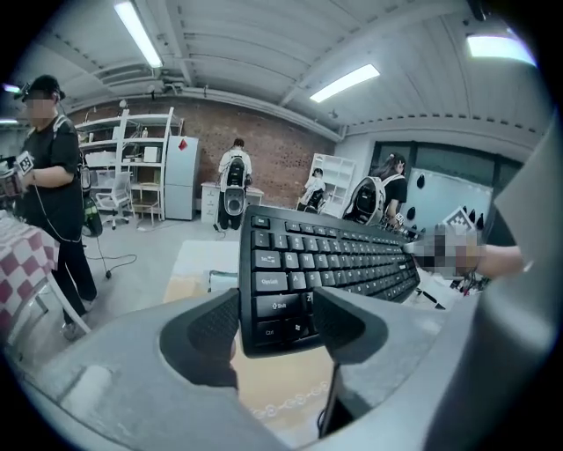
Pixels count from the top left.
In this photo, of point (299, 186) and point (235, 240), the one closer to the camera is point (235, 240).
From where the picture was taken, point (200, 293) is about 0.28m away.
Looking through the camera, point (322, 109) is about 2.46m away.
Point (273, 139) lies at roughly 2.89m from the camera.
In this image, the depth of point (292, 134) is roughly 2.99m.
